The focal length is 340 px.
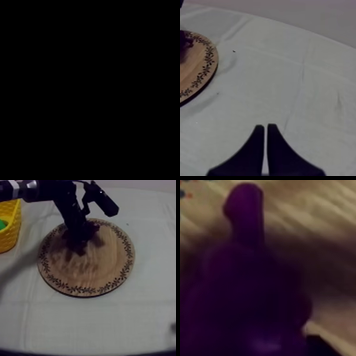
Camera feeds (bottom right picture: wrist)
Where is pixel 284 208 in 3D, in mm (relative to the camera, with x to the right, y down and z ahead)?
(8, -28, 160)

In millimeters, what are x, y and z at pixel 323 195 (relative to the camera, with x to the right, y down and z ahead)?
(27, -35, 159)

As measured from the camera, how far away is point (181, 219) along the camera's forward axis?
16.0 cm

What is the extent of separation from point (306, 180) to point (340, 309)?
0.07 metres

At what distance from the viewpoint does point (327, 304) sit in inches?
6.53

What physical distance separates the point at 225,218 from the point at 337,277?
0.06 m

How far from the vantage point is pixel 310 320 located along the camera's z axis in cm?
16.7

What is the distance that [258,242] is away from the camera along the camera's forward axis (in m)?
0.16

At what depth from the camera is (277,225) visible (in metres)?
0.16

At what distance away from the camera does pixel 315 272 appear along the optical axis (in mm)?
164

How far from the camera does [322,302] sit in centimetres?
16.6

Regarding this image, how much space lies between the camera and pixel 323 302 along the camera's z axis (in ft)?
0.54

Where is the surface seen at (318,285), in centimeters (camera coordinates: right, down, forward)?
(2.5, 0.9, 16.5)

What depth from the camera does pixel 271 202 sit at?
16.0cm
